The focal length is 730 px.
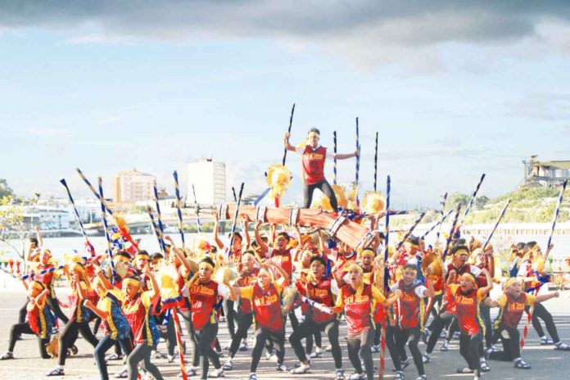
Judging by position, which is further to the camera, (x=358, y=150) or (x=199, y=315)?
(x=358, y=150)

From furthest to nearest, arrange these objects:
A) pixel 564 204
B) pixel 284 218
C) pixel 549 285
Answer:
pixel 564 204
pixel 549 285
pixel 284 218

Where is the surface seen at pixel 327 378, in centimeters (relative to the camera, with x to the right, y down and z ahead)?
(54, 241, 934)

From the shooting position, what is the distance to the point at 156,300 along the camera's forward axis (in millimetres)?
8297

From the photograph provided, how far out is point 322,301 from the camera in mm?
9445

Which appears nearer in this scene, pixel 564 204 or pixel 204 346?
pixel 204 346

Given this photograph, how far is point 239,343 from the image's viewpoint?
1005 cm

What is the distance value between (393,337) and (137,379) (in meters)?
3.25

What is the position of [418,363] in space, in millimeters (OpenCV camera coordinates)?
(1616, 2104, 8875)

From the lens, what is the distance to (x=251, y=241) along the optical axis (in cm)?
1215

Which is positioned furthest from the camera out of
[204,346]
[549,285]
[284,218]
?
[549,285]

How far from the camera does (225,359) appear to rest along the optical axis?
10.5 meters

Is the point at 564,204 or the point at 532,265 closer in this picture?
the point at 532,265

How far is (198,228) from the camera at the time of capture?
12883mm

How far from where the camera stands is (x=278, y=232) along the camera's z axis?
11.9 metres

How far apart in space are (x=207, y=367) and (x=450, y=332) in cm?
391

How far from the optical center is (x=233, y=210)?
11.3 meters

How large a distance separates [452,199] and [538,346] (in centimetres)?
4037

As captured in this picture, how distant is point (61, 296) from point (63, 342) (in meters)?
9.73

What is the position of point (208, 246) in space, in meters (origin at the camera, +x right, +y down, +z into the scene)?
(-1.28, 0.94, 12.22)

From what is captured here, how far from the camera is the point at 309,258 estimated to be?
10.4 metres

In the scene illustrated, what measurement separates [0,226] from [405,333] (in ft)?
65.1

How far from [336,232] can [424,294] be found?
5.47 feet
